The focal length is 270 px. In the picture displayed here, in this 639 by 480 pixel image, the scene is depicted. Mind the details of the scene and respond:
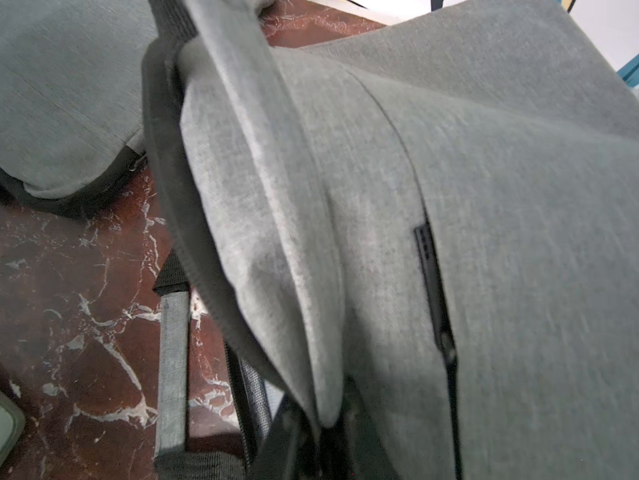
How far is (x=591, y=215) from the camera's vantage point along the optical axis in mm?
107

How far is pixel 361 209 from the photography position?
0.293 feet

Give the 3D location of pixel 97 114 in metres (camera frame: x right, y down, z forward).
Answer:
(-0.183, -0.096, 0.221)

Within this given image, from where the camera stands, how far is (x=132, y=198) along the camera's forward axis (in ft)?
0.766

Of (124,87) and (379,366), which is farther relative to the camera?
(124,87)

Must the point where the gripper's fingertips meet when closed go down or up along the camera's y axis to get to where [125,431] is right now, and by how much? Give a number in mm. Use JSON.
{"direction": "down", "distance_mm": 72}

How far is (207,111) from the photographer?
8.4 centimetres

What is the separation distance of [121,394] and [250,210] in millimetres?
196

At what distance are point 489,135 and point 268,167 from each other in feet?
0.309

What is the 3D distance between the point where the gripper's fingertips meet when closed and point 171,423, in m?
0.145

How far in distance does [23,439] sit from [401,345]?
0.271 m

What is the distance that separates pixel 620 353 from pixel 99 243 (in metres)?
0.322

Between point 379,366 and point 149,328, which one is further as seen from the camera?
point 149,328

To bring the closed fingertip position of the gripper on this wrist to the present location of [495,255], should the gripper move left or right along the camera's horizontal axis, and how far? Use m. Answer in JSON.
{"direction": "right", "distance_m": 0.061}

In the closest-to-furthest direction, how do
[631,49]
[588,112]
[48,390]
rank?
[588,112]
[48,390]
[631,49]

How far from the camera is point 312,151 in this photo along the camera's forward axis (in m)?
0.089

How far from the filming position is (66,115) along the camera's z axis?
0.742ft

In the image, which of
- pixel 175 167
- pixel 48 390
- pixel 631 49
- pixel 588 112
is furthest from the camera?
pixel 631 49

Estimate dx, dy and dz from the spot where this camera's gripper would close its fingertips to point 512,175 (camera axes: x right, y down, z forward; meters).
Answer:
(0.074, -0.073, 0.009)

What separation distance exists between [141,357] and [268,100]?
20.3 cm

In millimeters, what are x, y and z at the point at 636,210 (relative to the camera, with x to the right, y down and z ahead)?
(131, -11, 111)

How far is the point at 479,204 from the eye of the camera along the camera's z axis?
0.317 feet

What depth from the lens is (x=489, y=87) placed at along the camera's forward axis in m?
0.166

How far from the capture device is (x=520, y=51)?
0.180 metres

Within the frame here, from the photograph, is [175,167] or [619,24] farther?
[619,24]

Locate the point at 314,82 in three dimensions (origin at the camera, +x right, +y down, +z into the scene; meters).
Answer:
(-0.002, -0.055, 0.101)

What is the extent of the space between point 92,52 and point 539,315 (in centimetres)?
36.6
